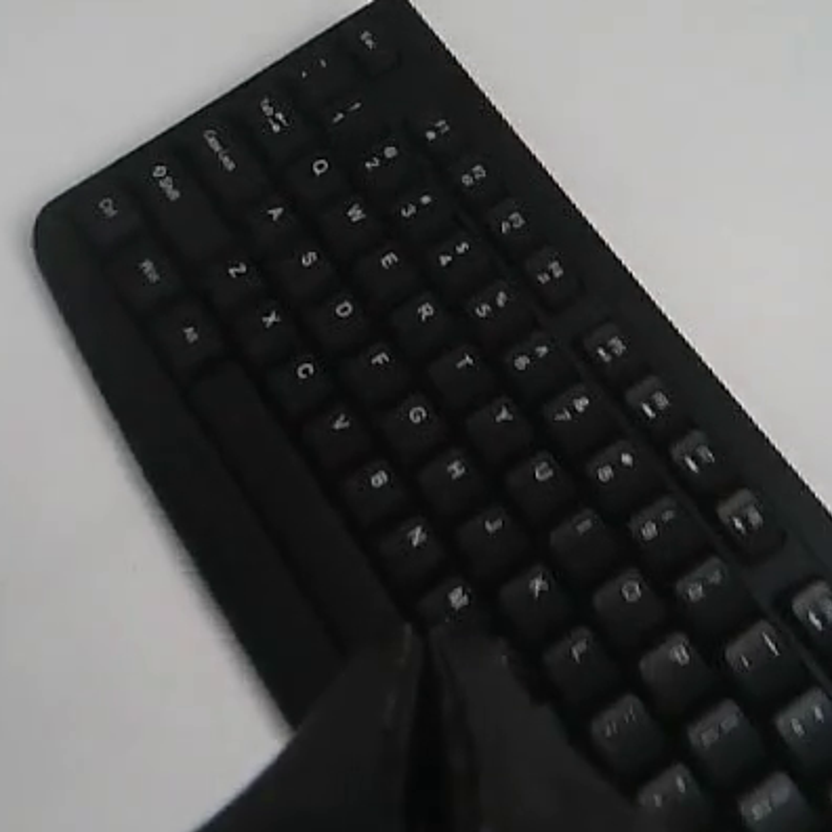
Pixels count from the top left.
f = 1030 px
How far forward is the keyboard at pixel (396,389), measured from the fingertips along where the gripper points? 0.176 meters
left/right distance from the fingertips to the keyboard 0.003 meters left
